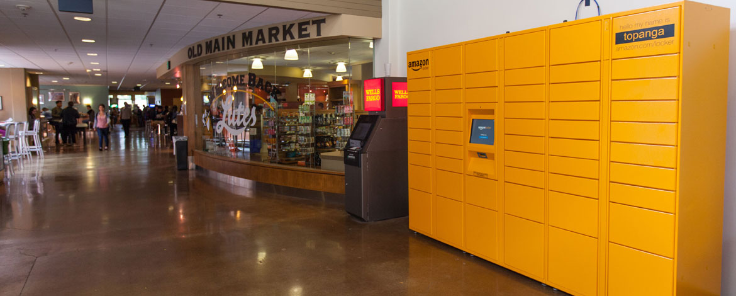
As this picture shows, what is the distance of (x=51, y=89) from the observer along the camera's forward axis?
27.8 meters

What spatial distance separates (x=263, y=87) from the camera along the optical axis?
26.1ft

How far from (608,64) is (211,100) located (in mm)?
8385

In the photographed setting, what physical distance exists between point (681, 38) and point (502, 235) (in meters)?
1.95

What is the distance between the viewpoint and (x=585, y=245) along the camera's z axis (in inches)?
126

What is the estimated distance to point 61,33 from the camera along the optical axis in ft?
28.2

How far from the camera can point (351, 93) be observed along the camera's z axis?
7027 mm

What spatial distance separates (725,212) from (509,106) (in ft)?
5.35

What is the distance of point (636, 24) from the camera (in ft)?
9.32

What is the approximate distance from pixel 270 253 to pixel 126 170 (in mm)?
7183

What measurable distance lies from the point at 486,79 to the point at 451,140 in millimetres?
699

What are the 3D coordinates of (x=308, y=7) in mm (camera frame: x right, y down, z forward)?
(-758, -1785, 5895)

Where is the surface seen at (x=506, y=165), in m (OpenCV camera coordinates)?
(1.14, 0.15, 3.81)

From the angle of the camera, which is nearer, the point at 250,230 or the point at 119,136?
the point at 250,230

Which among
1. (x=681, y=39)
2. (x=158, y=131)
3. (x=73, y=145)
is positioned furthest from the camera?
(x=158, y=131)

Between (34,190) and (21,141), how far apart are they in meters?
6.14

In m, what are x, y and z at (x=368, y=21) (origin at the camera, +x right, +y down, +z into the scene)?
(0.01, -1.81, 6.62)

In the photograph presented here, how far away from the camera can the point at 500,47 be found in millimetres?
3797

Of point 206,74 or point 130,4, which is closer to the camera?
point 130,4

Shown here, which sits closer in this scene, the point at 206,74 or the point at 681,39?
the point at 681,39

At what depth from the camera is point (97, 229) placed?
5258 mm

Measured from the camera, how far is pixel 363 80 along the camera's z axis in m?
7.00

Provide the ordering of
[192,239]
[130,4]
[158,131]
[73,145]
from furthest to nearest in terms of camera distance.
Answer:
[158,131] > [73,145] > [130,4] > [192,239]
